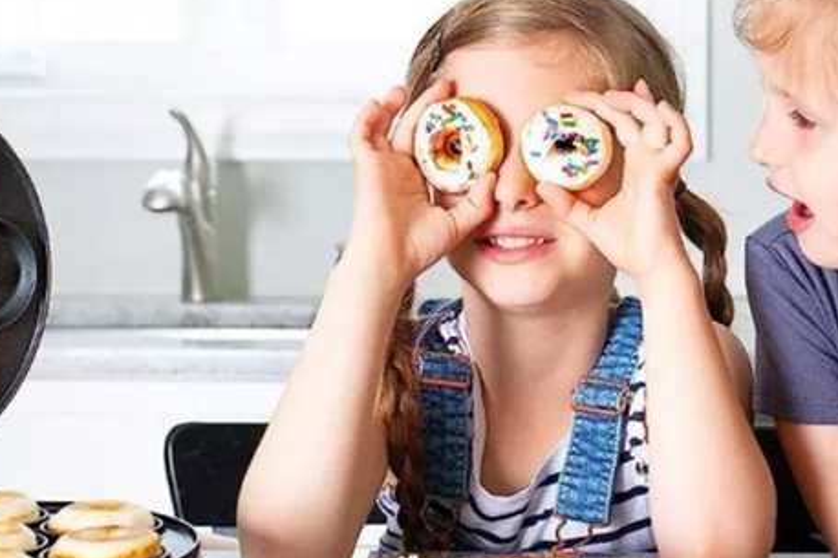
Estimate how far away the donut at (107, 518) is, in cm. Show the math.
Edge pixels: (47, 522), (153, 514)
True size ≈ 7.1 cm
Size in pixels = sqrt((153 - 47)^2 + (522 - 514)^2) = 106 px
Focal length ≈ 2100 px
Distance = focal length * true size / size in pixels = 2100 * 7.1 / 106 = 140.7 cm
